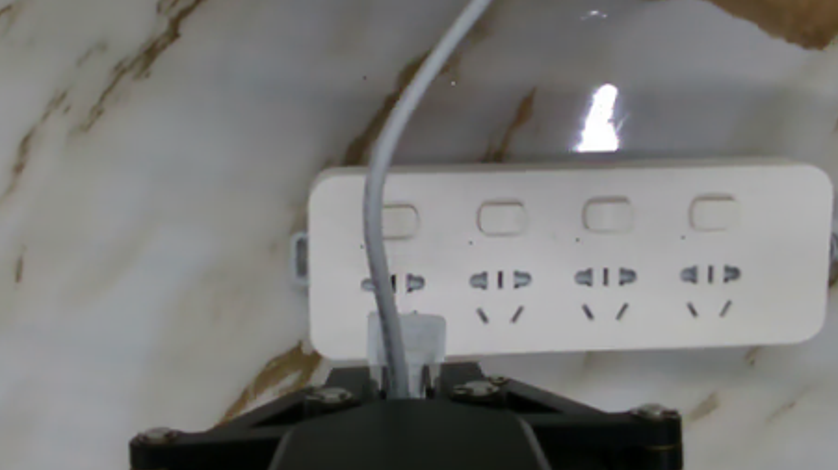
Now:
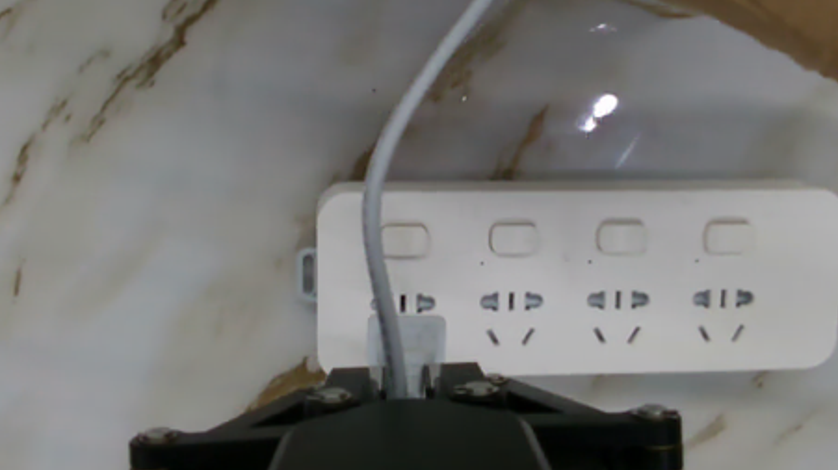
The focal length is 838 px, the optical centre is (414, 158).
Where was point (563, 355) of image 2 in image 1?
[552, 332]
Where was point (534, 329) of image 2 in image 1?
[523, 307]
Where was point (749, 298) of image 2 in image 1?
[736, 273]
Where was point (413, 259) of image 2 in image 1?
[402, 239]
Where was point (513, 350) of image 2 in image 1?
[503, 328]
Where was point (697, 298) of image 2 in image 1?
[685, 274]
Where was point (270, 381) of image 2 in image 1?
[268, 365]
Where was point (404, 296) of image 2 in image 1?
[394, 276]
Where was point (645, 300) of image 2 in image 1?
[633, 276]
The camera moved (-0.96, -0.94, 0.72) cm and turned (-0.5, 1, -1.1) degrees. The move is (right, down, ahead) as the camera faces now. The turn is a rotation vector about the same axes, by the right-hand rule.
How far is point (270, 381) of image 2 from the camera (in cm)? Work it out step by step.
Match in image 1: (268, 365)
Lens distortion: small
With the camera's turn undone = (268, 365) rotated by (0.5, -1, 1.1) degrees = (249, 355)
Shift in y = 355 - 381 = -26 px
Pixels from centre = 355 - 158 = 197 px
Depth = (focal length * move down - pixels from centre * move ahead) / shift = (838 * (-0.94) - 197 * 0.72) / (-26) = (-787.72 - 141.84) / (-26) = -929.56 / (-26) = 35.8 cm
